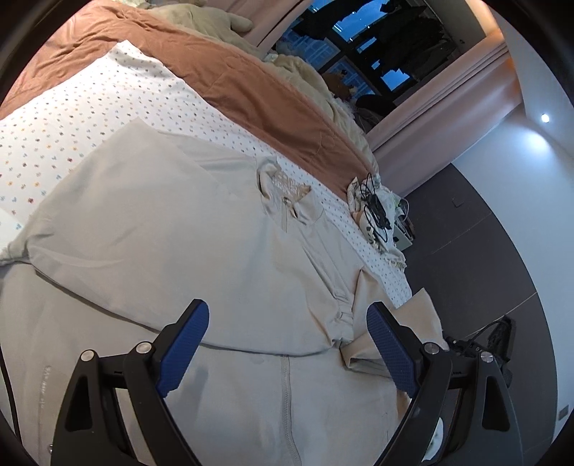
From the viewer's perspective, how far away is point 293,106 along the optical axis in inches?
22.16

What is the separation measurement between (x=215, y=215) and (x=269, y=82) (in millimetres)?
474

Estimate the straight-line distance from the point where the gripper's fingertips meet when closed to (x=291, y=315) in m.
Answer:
0.163

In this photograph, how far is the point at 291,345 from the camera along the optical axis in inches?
9.94

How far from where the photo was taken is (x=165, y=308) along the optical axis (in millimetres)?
178

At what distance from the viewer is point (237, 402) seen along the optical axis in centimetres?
17.1

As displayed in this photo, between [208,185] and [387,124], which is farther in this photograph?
[387,124]

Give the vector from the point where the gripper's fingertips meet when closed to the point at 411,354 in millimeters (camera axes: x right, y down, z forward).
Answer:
(48, 7, -64)

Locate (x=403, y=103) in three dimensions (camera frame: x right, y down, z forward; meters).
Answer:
(0.795, -0.937, 1.103)

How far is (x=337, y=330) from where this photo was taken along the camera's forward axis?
0.966ft

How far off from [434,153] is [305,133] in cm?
136.4

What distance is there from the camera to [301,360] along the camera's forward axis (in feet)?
0.834

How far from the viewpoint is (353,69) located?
163.1cm

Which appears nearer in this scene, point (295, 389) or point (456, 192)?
point (295, 389)

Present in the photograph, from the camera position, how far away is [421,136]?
4.013ft

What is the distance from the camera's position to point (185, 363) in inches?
3.04

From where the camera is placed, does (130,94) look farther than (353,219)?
No

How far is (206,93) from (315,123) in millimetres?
342

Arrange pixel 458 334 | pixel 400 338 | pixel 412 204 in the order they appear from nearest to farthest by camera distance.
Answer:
pixel 400 338 < pixel 458 334 < pixel 412 204

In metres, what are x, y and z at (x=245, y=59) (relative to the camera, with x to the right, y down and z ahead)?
(-0.111, -0.528, 0.465)

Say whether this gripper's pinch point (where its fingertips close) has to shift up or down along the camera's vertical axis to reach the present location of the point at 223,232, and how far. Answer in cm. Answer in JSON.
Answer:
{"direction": "up", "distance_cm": 4.9}

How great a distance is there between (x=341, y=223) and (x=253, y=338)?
17.24 inches

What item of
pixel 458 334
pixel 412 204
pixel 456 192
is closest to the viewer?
pixel 458 334

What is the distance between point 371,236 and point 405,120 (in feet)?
3.540

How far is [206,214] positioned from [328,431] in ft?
1.098

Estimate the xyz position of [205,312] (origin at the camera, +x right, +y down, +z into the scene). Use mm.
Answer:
(-41, 35, 105)

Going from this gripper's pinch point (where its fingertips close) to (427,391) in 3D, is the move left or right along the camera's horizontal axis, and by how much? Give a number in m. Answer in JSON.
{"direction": "right", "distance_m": 0.045}
